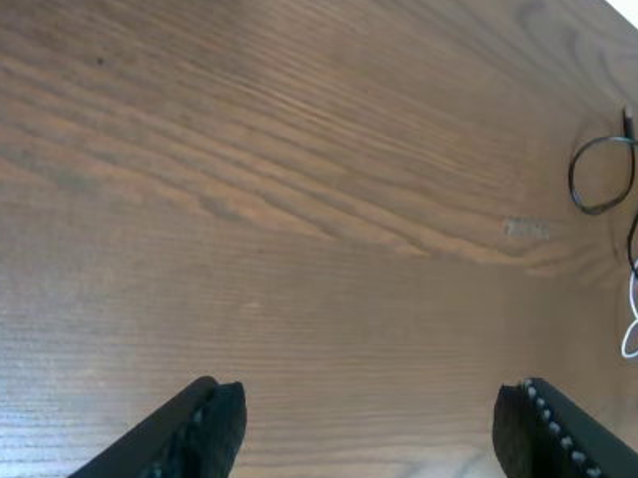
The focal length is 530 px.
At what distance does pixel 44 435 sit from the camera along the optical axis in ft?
0.975

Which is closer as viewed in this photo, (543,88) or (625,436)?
(543,88)

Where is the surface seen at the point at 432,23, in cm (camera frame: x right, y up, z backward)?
(9.8, 18.7, -44.1)

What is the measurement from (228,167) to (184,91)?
2.09 inches

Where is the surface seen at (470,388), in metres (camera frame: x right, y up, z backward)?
(0.145, -0.142, -0.491)

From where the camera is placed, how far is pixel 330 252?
1.290 feet

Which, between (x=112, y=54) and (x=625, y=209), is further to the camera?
(x=625, y=209)

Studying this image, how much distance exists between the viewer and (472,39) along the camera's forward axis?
0.470m

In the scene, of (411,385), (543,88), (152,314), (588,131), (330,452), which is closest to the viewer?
(152,314)

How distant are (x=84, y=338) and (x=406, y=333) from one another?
0.805 ft

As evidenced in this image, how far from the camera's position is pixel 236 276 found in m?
0.353

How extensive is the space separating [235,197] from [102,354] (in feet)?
0.394

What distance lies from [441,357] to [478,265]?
0.308ft

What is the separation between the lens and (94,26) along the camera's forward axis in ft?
0.976

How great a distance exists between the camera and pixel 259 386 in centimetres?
36.6

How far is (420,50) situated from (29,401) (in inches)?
14.52

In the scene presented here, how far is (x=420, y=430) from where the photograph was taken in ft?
1.495

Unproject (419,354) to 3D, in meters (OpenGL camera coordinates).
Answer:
(0.087, -0.100, -0.451)

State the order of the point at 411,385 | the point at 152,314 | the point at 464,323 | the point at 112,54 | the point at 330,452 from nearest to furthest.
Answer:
1. the point at 112,54
2. the point at 152,314
3. the point at 330,452
4. the point at 411,385
5. the point at 464,323

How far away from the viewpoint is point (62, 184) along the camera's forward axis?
0.294 meters

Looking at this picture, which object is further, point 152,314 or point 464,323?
point 464,323

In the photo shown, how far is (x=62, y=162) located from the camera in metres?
0.293

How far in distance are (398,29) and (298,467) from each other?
347mm
